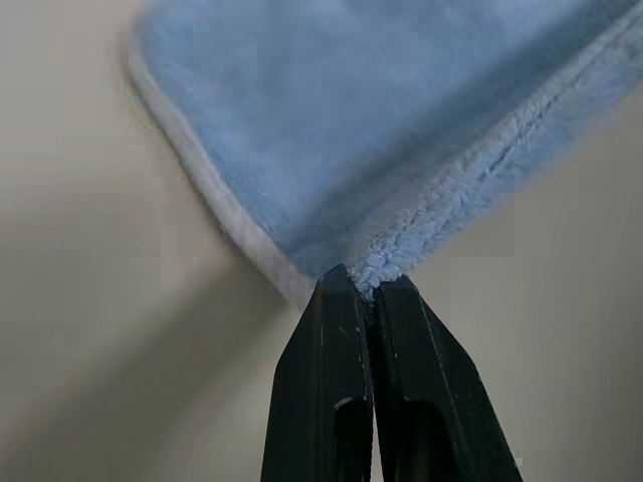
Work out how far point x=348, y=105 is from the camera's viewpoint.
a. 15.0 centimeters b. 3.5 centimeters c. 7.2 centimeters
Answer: a.
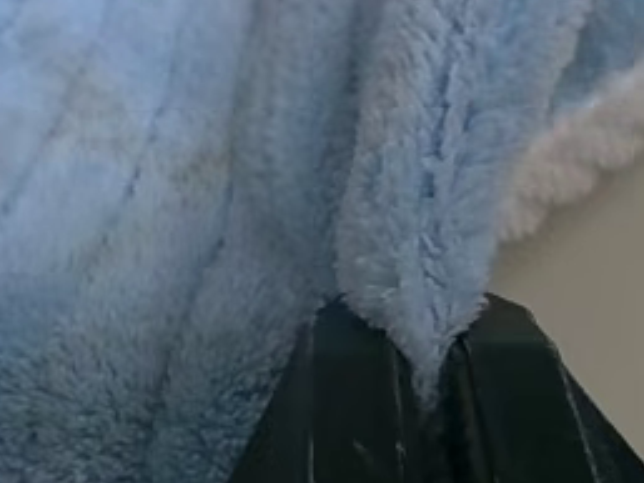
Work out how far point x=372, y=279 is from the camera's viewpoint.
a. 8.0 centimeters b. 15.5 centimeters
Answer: a.
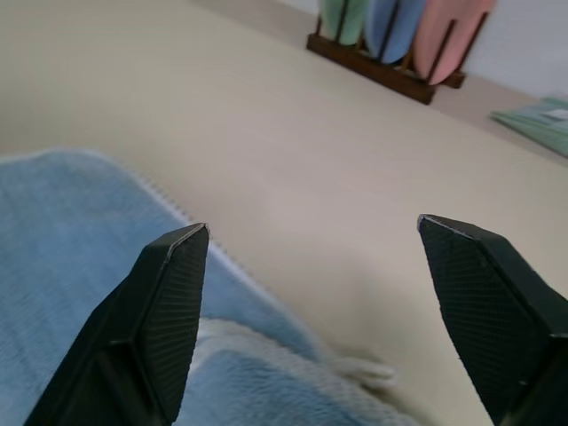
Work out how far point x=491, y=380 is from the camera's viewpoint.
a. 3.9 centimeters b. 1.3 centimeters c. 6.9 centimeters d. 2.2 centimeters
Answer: c.
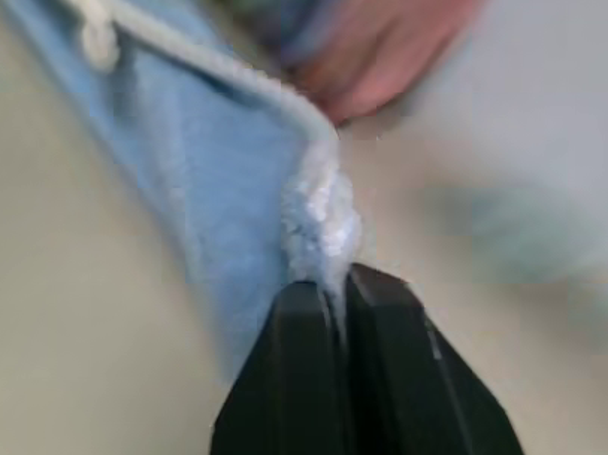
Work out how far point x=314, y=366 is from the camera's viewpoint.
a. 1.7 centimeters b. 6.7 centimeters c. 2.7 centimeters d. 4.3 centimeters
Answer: b.
